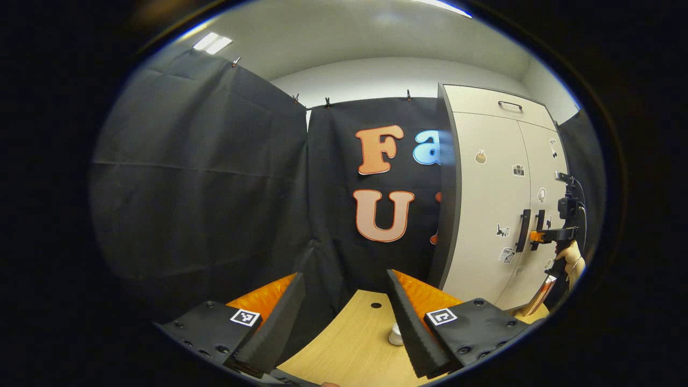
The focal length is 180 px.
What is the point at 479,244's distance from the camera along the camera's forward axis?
0.38 metres

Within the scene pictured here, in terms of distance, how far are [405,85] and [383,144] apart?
46.59 inches

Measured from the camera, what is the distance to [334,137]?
1089 mm

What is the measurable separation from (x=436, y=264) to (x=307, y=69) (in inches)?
117.04

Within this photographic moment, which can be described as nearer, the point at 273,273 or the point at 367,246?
the point at 273,273

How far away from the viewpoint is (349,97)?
107.5 cm

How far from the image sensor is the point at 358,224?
102.8cm

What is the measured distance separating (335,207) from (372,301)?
717 millimetres

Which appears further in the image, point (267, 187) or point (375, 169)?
point (375, 169)

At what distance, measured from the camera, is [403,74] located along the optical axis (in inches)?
55.97

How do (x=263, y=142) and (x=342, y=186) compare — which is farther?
(x=342, y=186)

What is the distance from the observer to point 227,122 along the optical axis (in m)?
0.50

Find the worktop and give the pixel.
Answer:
(349, 344)

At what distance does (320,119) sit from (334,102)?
202mm

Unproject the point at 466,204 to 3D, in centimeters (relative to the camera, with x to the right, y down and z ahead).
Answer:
(35.2, 2.7, 40.2)

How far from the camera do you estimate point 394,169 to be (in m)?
0.94

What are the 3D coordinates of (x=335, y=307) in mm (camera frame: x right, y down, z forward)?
(-65, 928, 1021)

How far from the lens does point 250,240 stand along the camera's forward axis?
61.0cm
